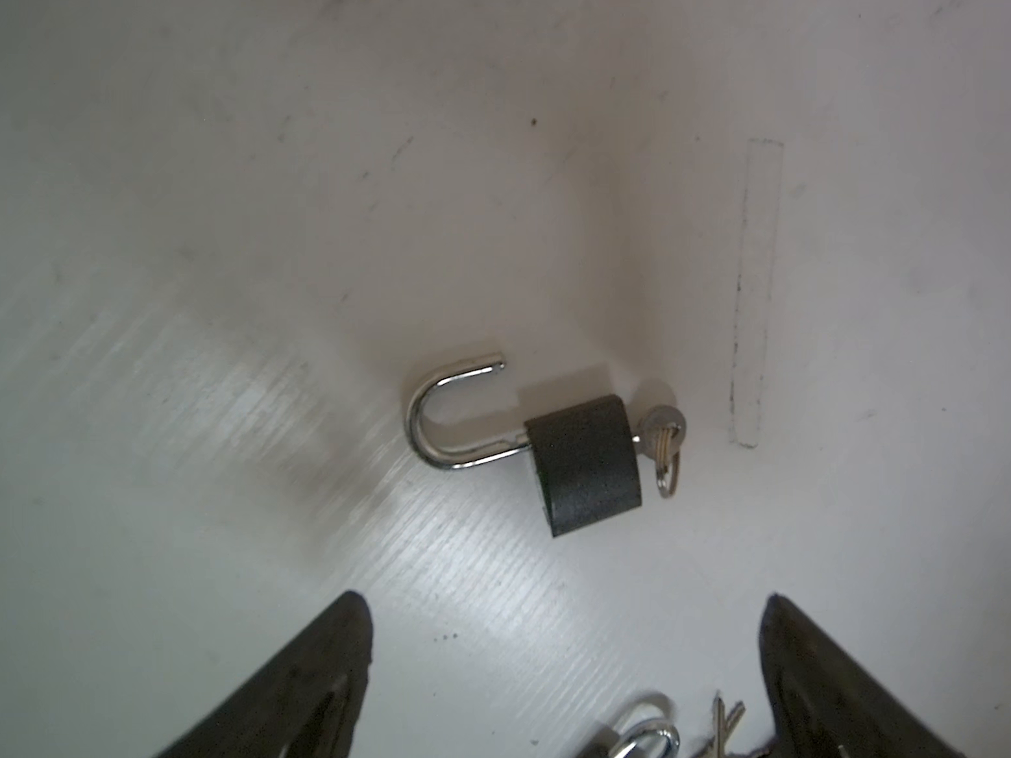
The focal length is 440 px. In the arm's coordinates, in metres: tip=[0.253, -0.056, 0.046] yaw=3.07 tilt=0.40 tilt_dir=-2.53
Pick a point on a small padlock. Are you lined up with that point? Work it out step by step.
Small padlock: pixel (583, 444)
Going straight down, the gripper lands at: (521, 527)
Offset right in the picture ≈ 0.015 m
Offset up in the picture ≈ 0.027 m
Picture right, in the arm's axes = (cos(yaw), sin(yaw)) = (cos(3.07), sin(3.07)) = (-0.997, 0.072)
Picture up, in the arm's axes = (-sin(yaw), cos(yaw)) = (-0.072, -0.997)
Move = offset right × picture right + offset up × picture up = 0.015 × (-0.997, 0.072) + 0.027 × (-0.072, -0.997) = (-0.017, -0.026) m
New position = tip + move = (0.253, -0.056) + (-0.017, -0.026) = (0.236, -0.082) m
Length of the move = √((-0.017)² + (-0.026)²) = 0.031 m
Lined up (within 0.02 m)? 0.031 ≥ 0.02, so no
